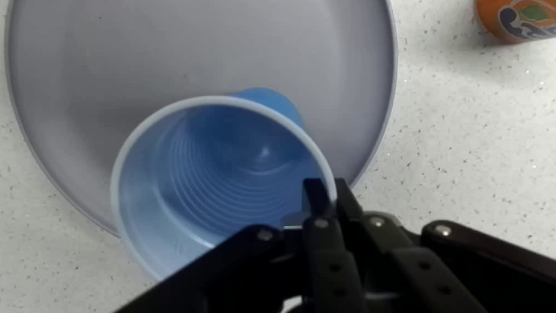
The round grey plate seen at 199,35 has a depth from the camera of 10.8 in.
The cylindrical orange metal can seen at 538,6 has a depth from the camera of 8.1 in.
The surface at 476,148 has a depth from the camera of 11.2 in.
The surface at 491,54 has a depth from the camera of 10.8 in.
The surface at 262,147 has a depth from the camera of 9.9 in.
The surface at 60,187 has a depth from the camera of 11.3 in.
